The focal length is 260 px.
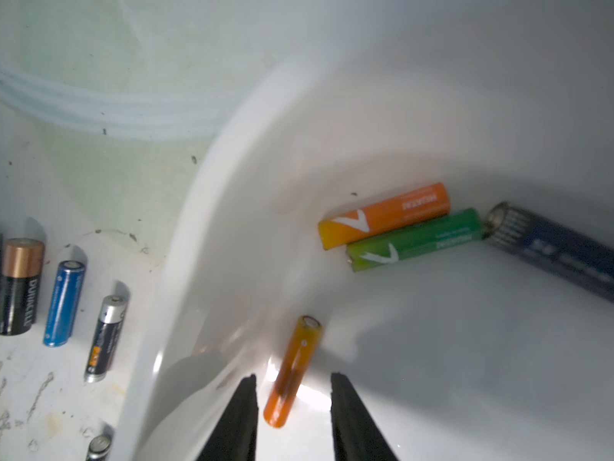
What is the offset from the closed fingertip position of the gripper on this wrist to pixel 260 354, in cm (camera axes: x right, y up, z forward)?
(-1.3, 0.1, 1.9)

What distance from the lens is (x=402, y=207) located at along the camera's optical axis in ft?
0.31

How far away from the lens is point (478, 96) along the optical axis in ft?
0.31

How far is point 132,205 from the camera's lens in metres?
0.12

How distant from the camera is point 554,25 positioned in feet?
0.29

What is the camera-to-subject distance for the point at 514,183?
0.09 m

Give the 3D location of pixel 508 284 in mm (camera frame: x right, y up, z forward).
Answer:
(67, -17, 93)

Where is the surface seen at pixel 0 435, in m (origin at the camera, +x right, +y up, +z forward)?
(-0.201, -0.125, 0.148)

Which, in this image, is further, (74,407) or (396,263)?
(74,407)

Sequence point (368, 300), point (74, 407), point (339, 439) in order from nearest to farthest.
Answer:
point (339, 439) < point (368, 300) < point (74, 407)

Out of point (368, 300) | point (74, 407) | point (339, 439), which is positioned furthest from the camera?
point (74, 407)

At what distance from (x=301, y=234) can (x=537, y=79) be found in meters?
0.09

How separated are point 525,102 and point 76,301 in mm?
210

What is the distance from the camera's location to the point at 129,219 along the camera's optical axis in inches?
4.75

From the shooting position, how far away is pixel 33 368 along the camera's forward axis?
14.0 centimetres

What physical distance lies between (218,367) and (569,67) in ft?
0.53

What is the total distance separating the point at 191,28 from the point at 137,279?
0.365 feet

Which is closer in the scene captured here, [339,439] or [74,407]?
[339,439]

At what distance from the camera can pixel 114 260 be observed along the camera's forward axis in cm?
12.4

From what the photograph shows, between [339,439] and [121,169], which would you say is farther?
[121,169]

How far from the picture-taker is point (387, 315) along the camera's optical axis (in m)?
0.10

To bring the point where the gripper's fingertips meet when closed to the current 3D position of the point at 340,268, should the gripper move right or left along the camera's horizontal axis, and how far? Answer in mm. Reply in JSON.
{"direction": "right", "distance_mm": 21}

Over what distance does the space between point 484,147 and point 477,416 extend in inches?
3.48

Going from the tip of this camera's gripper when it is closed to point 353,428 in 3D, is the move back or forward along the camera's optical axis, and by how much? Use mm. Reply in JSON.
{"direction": "back", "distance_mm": 26}

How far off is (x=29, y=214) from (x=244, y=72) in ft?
0.47

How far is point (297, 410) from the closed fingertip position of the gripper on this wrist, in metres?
0.03

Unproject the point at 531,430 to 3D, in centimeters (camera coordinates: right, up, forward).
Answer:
(7.7, -6.4, 9.5)
